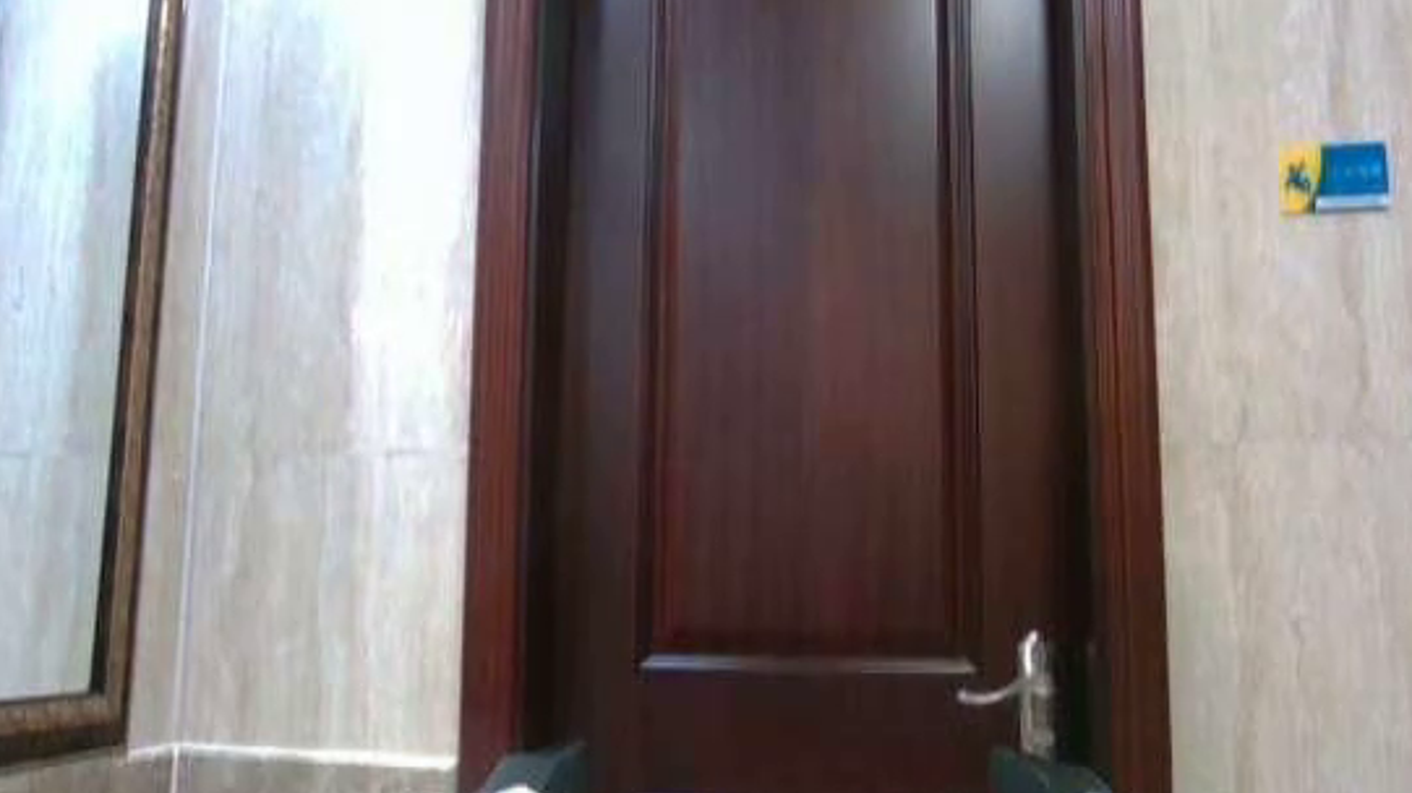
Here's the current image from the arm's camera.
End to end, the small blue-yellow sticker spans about 122 millimeters.
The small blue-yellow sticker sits 1005 millimeters from the camera.
